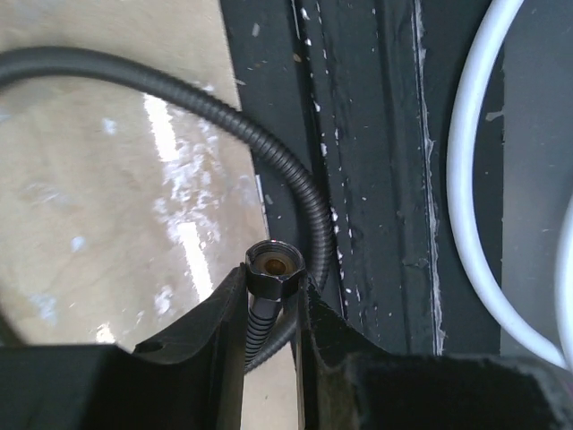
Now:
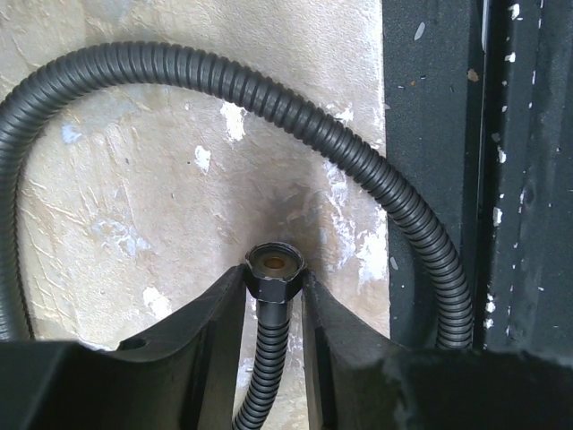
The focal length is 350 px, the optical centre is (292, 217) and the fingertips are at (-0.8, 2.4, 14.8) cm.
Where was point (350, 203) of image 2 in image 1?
[223, 150]
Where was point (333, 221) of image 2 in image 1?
[213, 165]
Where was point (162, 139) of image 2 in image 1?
[74, 114]
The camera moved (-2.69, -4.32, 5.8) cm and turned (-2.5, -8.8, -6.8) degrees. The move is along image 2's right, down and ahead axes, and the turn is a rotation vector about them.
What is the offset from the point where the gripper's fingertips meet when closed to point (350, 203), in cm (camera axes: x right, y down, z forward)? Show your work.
Match in image 1: (223, 150)
Lens distortion: small
Without the rotation = (223, 150) rotated by (2.5, 8.8, 6.8) degrees = (286, 131)
Disparity in y = 131 − 203 = -72 px
Pixels from centre = 131 − 217 = -86 px
Depth = (focal length × move down − pixels from centre × move ahead) / disparity = (350 × (-4.32) − (-86) × 5.8) / (-72) = (-1512 − (-498.8)) / (-72) = -1013.2 / (-72) = 14.1 cm
Right of the camera = (x − centre x) × depth / focal length = (350 − 292) × 14.1 / 350 = 2.3 cm
Down from the camera = (y − centre y) × depth / focal length = (203 − 217) × 14.1 / 350 = -0.6 cm
From the fingertips = (right, down, depth) − fingertips = (2.3, -0.6, 14.1) − (-0.8, 2.4, 14.8) = (3.1, -3.0, -0.7) cm
If I closed now, would that point be between the fingertips? no
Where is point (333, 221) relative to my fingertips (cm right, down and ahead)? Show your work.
Match in image 1: (213, 165)
Lens distortion: small
Without the rotation = (213, 165) rotated by (2.5, 8.8, 6.8) degrees = (275, 145)
Disparity in y = 145 − 221 = -76 px
Pixels from centre = 145 − 217 = -72 px
Depth = (focal length × move down − pixels from centre × move ahead) / disparity = (350 × (-4.32) − (-72) × 5.8) / (-76) = (-1512 − (-417.6)) / (-76) = -1094.4 / (-76) = 14.4 cm
Right of the camera = (x − centre x) × depth / focal length = (333 − 292) × 14.4 / 350 = 1.7 cm
Down from the camera = (y − centre y) × depth / focal length = (221 − 217) × 14.4 / 350 = 0.2 cm
From the fingertips = (right, down, depth) − fingertips = (1.7, 0.2, 14.4) − (-0.8, 2.4, 14.8) = (2.5, -2.2, -0.4) cm
If I closed now, would that point be between the fingertips? no
